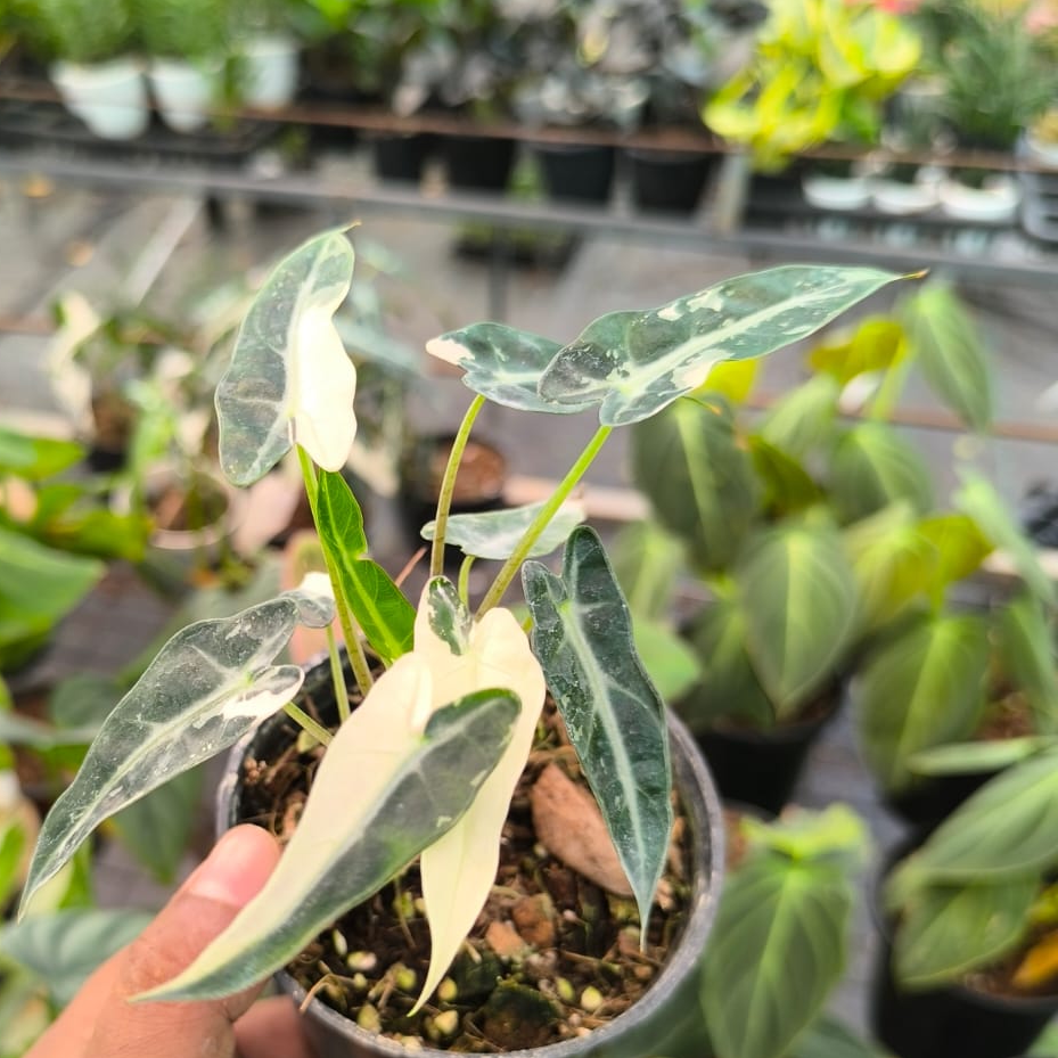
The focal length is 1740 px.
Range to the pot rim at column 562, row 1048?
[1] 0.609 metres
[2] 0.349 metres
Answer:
2
